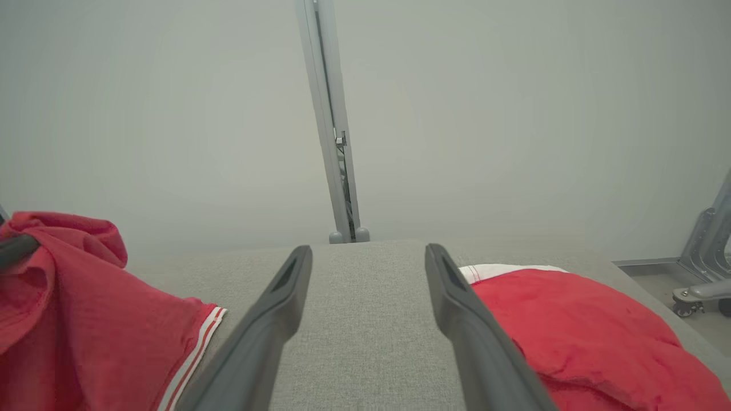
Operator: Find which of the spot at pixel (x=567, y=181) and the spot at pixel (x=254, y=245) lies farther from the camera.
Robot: The spot at pixel (x=254, y=245).
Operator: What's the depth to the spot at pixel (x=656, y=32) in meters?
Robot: 0.537 m.
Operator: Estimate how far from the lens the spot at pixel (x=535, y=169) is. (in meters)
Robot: 0.686 m.
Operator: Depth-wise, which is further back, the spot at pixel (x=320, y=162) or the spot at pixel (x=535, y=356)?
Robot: The spot at pixel (x=320, y=162).
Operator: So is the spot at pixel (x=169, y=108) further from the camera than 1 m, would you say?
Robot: No.
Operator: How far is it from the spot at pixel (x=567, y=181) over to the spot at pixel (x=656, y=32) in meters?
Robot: 0.341 m.
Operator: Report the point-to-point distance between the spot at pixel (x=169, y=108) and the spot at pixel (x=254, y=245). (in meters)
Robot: 0.394 m.
